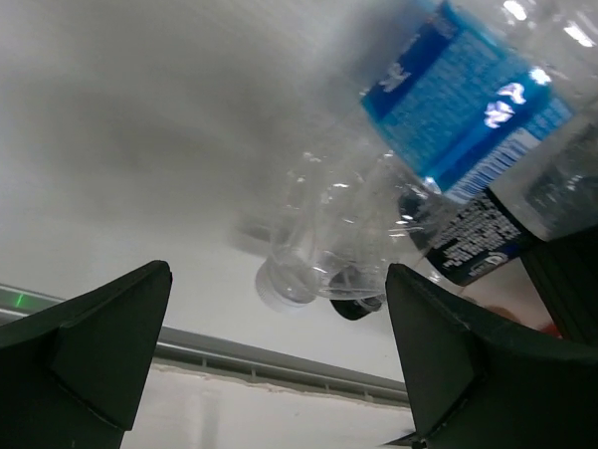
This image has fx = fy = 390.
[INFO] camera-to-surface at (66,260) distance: 22.3cm
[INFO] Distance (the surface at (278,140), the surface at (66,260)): 14.6cm
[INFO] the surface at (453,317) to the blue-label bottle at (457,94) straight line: 7.3cm
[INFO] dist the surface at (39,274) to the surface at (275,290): 14.6cm
